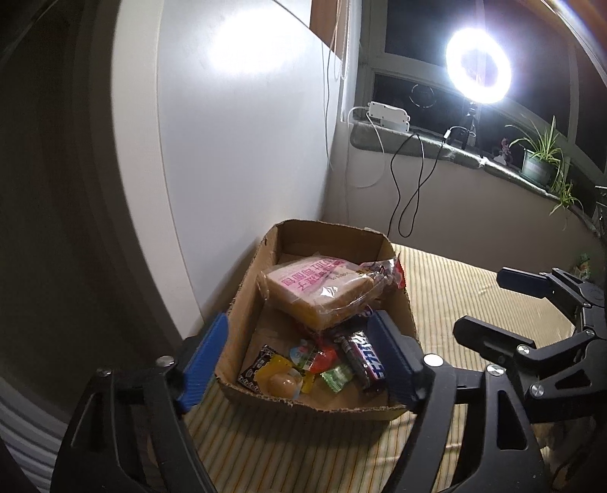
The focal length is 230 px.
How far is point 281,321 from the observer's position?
265 mm

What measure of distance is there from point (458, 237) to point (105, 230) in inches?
33.48

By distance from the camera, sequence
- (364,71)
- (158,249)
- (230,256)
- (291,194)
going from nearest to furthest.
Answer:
1. (158,249)
2. (230,256)
3. (291,194)
4. (364,71)

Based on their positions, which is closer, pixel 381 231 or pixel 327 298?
pixel 327 298

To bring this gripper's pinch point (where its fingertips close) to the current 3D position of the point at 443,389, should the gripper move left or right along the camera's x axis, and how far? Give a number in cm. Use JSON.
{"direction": "right", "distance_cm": 4.6}

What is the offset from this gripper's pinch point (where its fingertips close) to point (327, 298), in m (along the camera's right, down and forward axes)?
(0.027, 0.007, 0.077)

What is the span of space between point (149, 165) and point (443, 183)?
2.370 feet

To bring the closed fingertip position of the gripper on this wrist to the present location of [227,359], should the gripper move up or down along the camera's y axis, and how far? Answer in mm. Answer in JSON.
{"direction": "down", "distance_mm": 59}

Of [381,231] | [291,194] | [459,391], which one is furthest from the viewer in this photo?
[381,231]

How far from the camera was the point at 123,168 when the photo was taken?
10.1 centimetres

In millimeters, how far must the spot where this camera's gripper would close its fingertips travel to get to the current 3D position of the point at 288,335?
133

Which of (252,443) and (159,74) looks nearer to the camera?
(159,74)

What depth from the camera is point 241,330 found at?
22.0 centimetres

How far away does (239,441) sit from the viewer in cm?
15.2

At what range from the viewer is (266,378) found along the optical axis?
0.641ft

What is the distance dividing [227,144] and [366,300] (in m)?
0.206

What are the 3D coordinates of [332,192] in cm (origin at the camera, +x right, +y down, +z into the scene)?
(10.9, -19.8, 74.2)

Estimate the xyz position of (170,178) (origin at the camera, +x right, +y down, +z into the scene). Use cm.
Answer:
(-9.5, -5.5, 14.8)

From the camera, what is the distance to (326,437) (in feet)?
0.530

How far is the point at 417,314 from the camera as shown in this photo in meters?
0.289

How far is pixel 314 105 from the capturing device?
15.99 inches

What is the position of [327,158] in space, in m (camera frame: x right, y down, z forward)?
(0.084, -0.271, 0.633)

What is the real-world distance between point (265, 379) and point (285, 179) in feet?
0.991

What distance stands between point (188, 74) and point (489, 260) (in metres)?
0.937

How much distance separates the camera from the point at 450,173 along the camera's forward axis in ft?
1.839

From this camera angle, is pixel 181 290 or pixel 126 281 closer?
pixel 126 281

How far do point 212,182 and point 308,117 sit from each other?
0.294 metres
